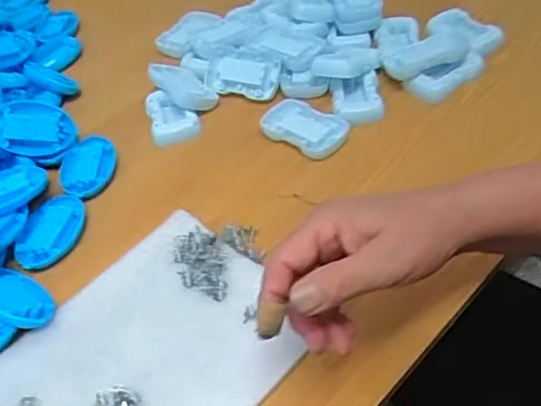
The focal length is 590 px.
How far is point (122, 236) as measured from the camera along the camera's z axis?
579 millimetres

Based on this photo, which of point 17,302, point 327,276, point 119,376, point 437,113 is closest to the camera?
point 327,276

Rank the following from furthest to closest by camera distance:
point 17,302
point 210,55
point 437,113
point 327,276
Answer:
point 210,55 > point 437,113 > point 17,302 > point 327,276

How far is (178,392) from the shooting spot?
43.5 centimetres

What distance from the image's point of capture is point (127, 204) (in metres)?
0.593

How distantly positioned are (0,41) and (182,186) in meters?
0.344

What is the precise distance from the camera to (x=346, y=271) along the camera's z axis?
33.4 centimetres

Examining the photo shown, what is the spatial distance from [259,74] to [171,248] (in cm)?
24.9

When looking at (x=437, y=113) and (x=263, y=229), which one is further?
(x=437, y=113)

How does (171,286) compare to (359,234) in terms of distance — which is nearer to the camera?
(359,234)

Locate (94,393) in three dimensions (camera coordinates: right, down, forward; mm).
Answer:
(-130, 140, 438)

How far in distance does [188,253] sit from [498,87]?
1.283 ft

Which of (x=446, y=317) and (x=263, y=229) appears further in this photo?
(x=263, y=229)

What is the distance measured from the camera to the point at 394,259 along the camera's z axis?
336mm

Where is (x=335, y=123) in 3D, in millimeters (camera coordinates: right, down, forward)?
(67, -83, 616)

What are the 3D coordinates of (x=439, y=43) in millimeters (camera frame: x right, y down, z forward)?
(189, -178, 663)

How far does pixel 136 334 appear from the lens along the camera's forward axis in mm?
472

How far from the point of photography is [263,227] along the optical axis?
54.2 cm

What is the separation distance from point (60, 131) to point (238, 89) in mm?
201

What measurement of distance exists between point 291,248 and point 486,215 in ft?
0.400

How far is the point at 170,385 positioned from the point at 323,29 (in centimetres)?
45.5

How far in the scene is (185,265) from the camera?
51.4 centimetres

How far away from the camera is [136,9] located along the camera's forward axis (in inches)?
46.67
